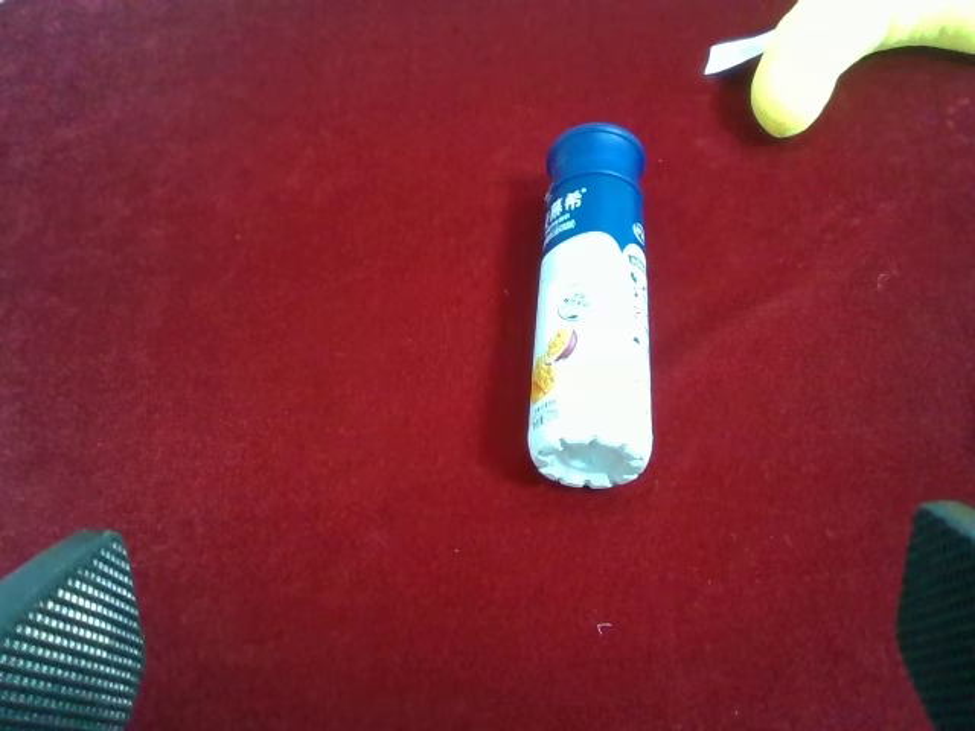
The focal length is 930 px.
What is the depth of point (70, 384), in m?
0.430
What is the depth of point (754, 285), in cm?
44.5
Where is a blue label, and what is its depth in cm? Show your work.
Pixel: (597, 201)
Edges: (548, 213), (642, 210)
Size in pixels = √((642 − 548)² + (213 − 210)²) = 94 px
True size ≈ 4.3 cm
Depth = focal length × true size ÷ size in pixels = 930 × 4.3 ÷ 94 = 42.5 cm
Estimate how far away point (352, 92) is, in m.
0.537
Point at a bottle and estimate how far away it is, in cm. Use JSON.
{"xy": [590, 430], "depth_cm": 35.1}
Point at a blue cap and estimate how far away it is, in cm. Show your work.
Pixel: (590, 148)
Edges: (549, 154), (643, 156)
Size in pixels = √((643 − 549)² + (156 − 154)²) = 94 px
True size ≈ 4.6 cm
Depth = focal length × true size ÷ size in pixels = 930 × 4.6 ÷ 94 = 45.5 cm
